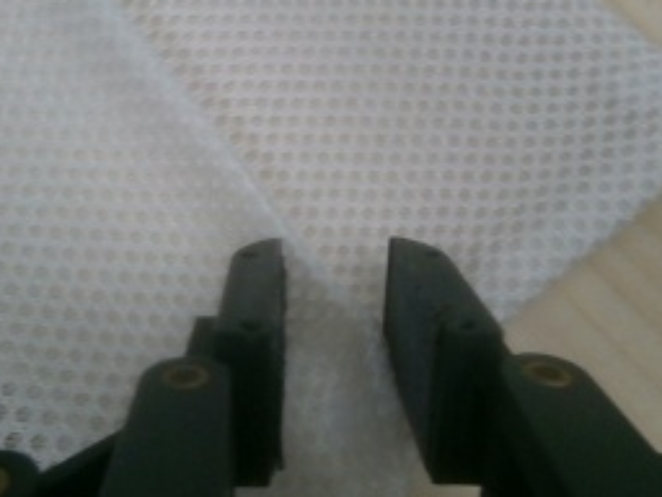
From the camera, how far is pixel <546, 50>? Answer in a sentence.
Its depth is about 4.8 in.
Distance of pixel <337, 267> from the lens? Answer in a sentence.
Pixel <337, 267> sits about 4.3 in away.
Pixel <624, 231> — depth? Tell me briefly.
Close to 5.1 in.
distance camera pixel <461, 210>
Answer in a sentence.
Pixel <461, 210> sits about 4.6 in away.
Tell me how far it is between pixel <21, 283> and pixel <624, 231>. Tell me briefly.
Roughly 5.0 in in a straight line.
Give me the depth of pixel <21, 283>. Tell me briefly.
Roughly 4.1 in.
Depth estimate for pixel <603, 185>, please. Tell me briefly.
Estimated at 4.4 in.
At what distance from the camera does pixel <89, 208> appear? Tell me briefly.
4.3 in, roughly.
